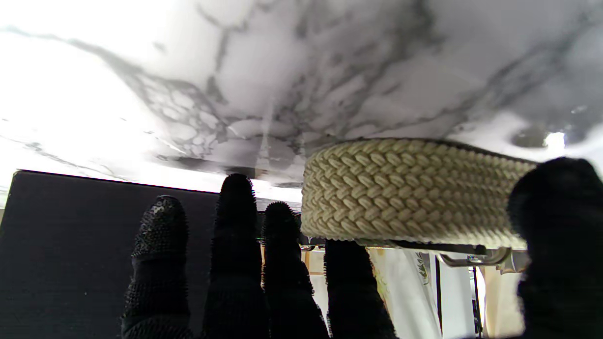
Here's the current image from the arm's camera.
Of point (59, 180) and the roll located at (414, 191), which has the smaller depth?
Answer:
The roll located at (414, 191).
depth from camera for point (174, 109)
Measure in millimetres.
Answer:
Approximately 75 mm.
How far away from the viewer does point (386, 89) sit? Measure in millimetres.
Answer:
That's 64 mm.
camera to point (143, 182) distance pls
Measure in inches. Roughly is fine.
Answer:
I'd say 6 in.
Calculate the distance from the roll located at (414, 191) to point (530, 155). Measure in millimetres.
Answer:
They're about 57 mm apart.
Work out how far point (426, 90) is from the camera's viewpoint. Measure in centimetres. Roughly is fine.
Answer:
6 cm, roughly.
